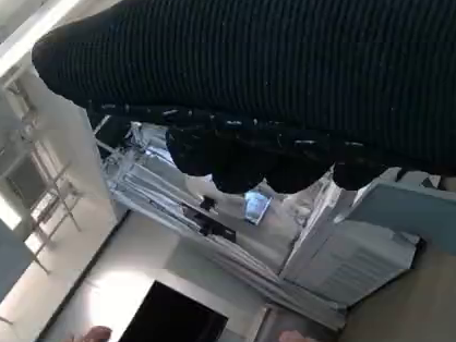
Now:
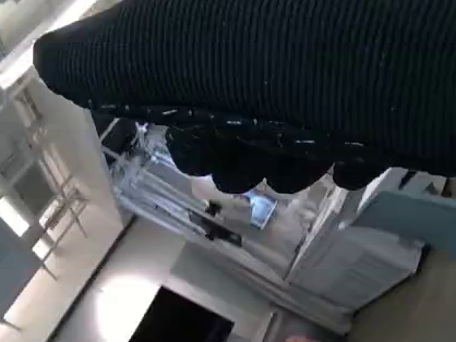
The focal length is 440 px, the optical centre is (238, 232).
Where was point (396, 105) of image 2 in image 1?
on the gripper
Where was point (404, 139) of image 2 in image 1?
on the gripper
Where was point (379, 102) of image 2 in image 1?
on the gripper
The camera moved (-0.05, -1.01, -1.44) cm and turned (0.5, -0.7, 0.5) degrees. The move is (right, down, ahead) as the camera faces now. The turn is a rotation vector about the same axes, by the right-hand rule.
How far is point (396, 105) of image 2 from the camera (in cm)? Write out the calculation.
Match in image 1: it moves with the camera, so can't triangulate
Depth by eye ≈ 6.8 cm
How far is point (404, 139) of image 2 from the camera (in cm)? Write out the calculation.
Match in image 1: it moves with the camera, so can't triangulate
Depth by eye ≈ 7.0 cm
